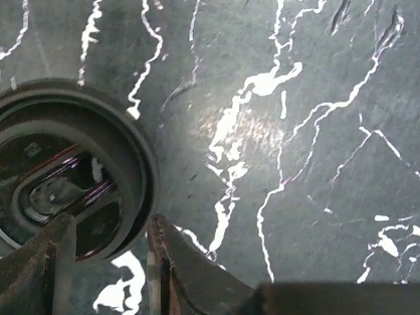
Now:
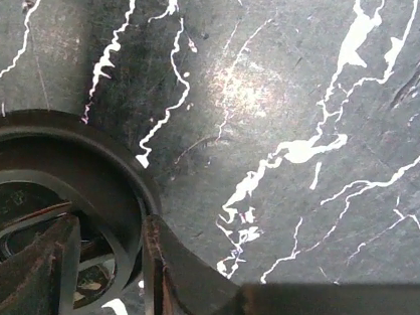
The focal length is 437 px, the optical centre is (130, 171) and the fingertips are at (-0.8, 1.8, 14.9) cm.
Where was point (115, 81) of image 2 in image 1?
[101, 43]
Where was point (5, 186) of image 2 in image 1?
[20, 140]
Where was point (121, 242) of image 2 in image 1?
[125, 184]
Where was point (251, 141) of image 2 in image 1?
[222, 80]
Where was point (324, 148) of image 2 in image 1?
[284, 78]
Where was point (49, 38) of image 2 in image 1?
[44, 16]
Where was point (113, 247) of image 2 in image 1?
[119, 188]
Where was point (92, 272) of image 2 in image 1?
[103, 213]
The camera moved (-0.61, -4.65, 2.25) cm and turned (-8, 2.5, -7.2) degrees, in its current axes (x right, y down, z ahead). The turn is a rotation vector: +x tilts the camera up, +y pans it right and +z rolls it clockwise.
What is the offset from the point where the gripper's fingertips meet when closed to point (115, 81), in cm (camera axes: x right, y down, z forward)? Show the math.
Same point in image 1: (101, 43)
Lens distortion: small
With the camera's turn undone = (101, 43) rotated by (8, -2.5, 7.2) degrees = (101, -31)
Shift in y = -31 - 81 = -112 px
Pixels from centre = -31 - 171 = -202 px
Depth = (focal length * move down - pixels from centre * move ahead) / shift = (437 * (-4.65) - (-202) * 2.25) / (-112) = (-2032.05 - (-454.5)) / (-112) = -1577.55 / (-112) = 14.1 cm
Right of the camera = (x - centre x) * depth / focal length = (115 - 130) * 14.1 / 437 = -0.5 cm
Down from the camera = (y - centre y) * depth / focal length = (81 - 171) * 14.1 / 437 = -2.9 cm
From the fingertips = (right, down, depth) - fingertips = (-0.5, -2.9, 14.1) - (-0.8, 1.8, 14.9) = (0.3, -4.7, -0.8) cm
Would the fingertips close on that exact spot? no
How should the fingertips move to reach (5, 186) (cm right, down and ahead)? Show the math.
Same point in image 1: (20, 140)
Lens distortion: small
With the camera's turn undone = (20, 140) rotated by (8, -2.5, 7.2) degrees = (6, 62)
Shift in y = 62 - 186 = -124 px
Pixels from centre = 62 - 171 = -109 px
Depth = (focal length * move down - pixels from centre * move ahead) / shift = (437 * (-4.65) - (-109) * 2.25) / (-124) = (-2032.05 - (-245.25)) / (-124) = -1786.8 / (-124) = 14.4 cm
Right of the camera = (x - centre x) * depth / focal length = (5 - 130) * 14.4 / 437 = -4.1 cm
Down from the camera = (y - centre y) * depth / focal length = (186 - 171) * 14.4 / 437 = 0.5 cm
From the fingertips = (right, down, depth) - fingertips = (-4.1, 0.5, 14.4) - (-0.8, 1.8, 14.9) = (-3.3, -1.3, -0.5) cm
Would the fingertips close on that exact spot? maybe
